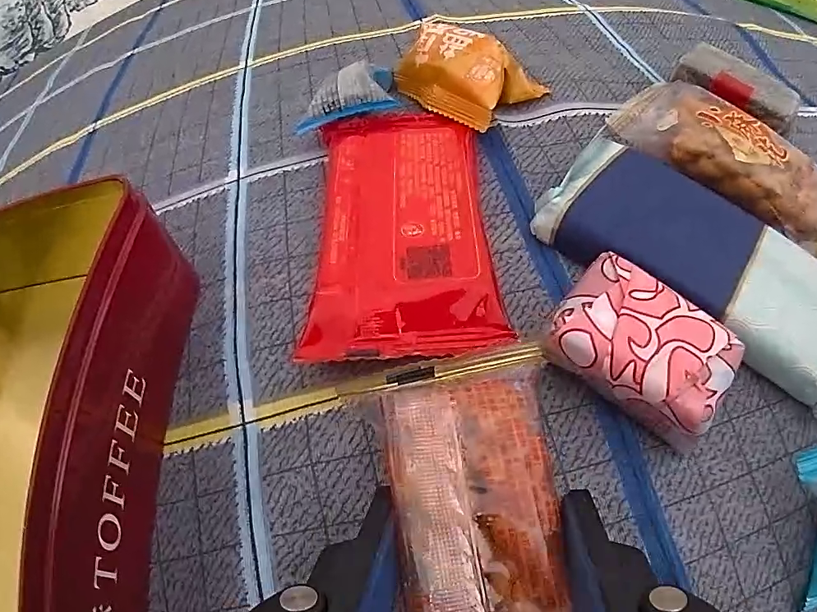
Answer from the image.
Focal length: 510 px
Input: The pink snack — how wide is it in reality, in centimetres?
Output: around 5.4 centimeters
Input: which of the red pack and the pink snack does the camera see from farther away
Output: the red pack
